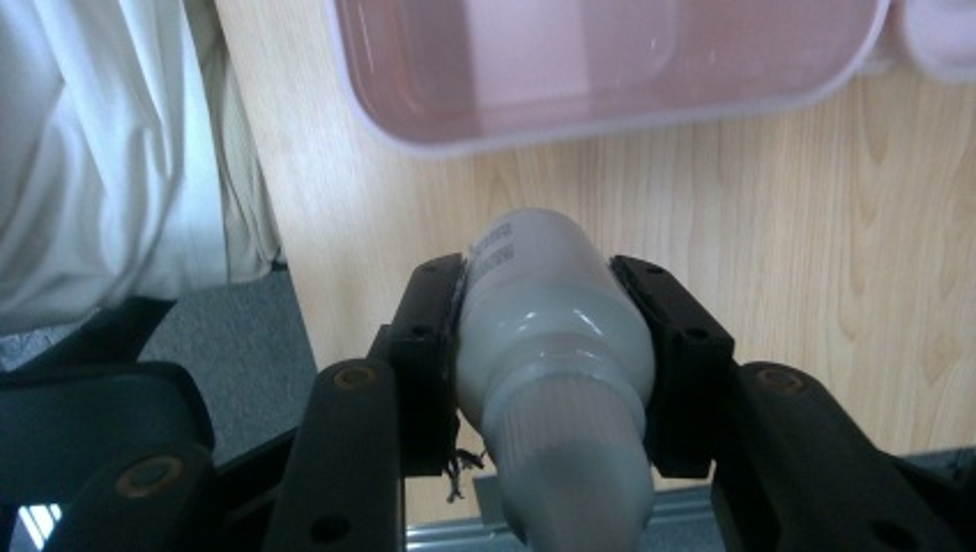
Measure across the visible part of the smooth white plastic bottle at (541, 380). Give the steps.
Physical size ≈ 3.0 cm
Opposite edges: (456, 380), (652, 380)
Size in pixels = 652 − 456 = 196 px
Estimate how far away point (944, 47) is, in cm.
26.9
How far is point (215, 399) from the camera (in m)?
0.99
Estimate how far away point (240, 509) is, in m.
0.06
